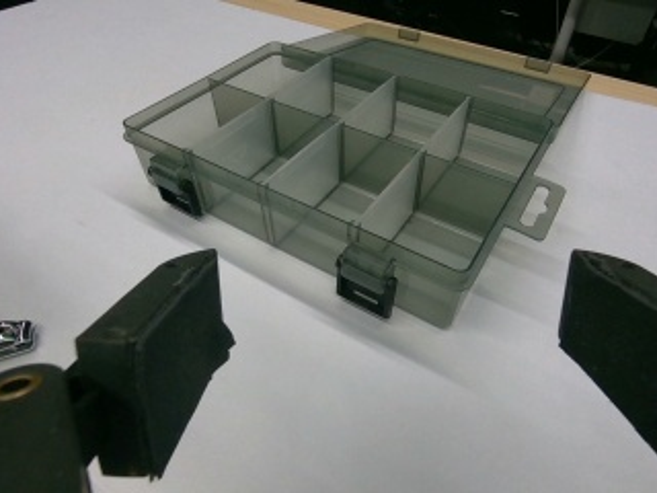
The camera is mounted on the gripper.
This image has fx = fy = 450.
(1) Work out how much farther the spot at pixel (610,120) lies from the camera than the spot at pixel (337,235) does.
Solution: 116 mm
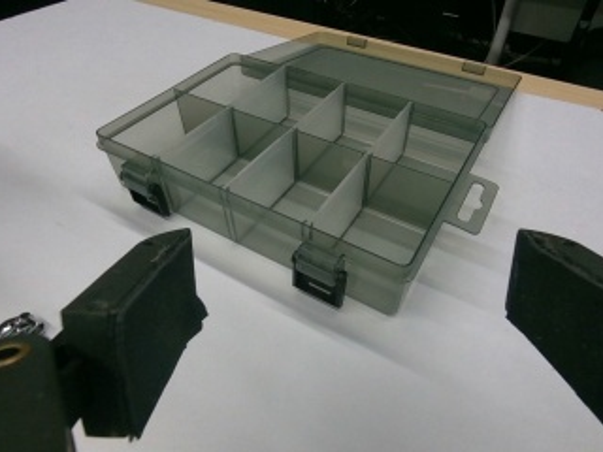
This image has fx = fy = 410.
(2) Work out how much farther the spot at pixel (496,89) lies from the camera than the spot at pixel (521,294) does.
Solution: 257 mm
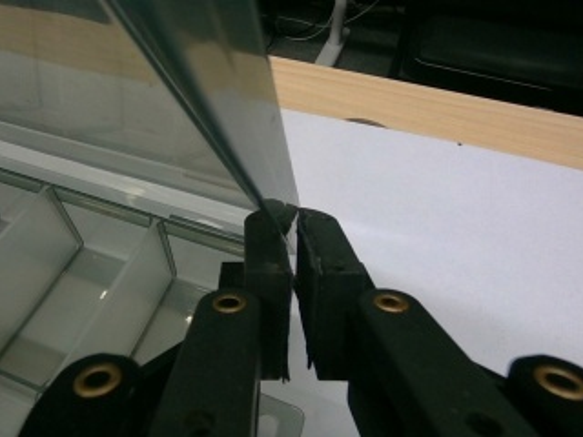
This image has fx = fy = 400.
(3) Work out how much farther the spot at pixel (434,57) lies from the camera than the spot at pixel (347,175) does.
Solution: 576 mm
